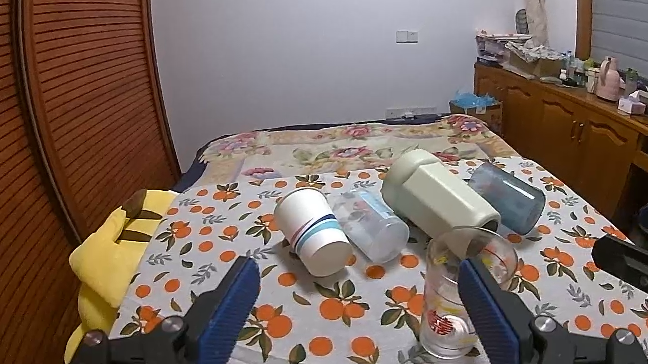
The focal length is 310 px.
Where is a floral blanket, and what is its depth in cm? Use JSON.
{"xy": [260, 155], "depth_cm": 122.6}
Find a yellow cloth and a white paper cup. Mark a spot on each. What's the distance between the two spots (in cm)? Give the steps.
Yellow cloth: pixel (104, 261), depth ~ 39.4 cm
White paper cup: pixel (307, 223), depth ~ 31.3 cm
Gap in the image plane ~ 41.4 cm
Depth gap = 39.4 - 31.3 = 8.1 cm
Distance = sqrt(gap in the image plane**2 + depth gap**2) = sqrt(41.4**2 + 8.1**2) = 42.2 cm
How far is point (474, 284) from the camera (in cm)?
9.9
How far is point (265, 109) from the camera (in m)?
2.143
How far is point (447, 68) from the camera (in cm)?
225.5
